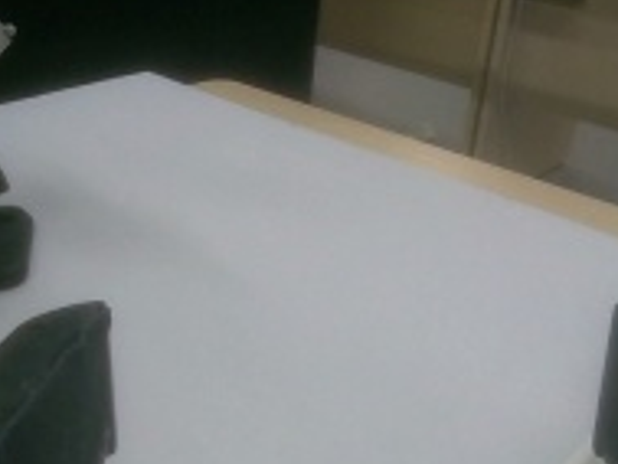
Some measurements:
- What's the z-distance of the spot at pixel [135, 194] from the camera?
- 0.463 m
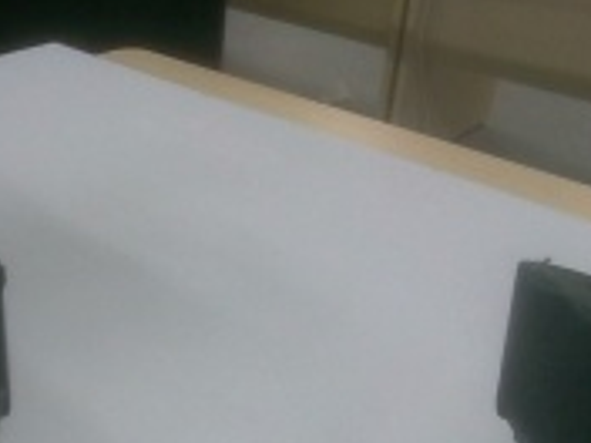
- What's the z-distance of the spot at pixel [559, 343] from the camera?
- 0.093 m
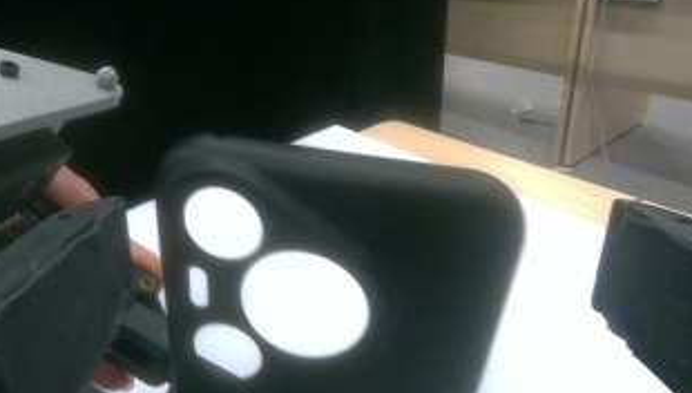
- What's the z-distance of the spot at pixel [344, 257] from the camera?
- 0.100 m
